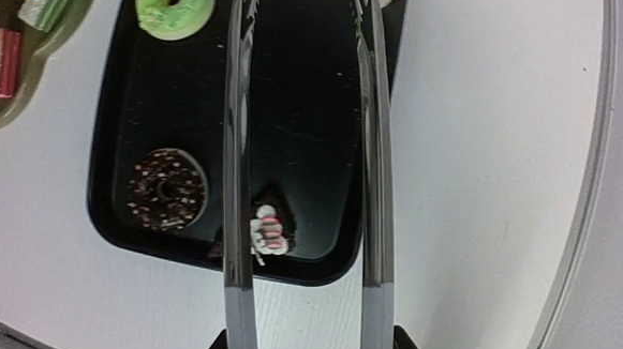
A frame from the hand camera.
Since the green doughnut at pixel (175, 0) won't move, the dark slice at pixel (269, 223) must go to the left in the image to meet it.
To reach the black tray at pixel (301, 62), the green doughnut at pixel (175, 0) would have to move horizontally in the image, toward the right.
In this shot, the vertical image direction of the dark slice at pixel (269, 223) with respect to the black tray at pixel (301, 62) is down.
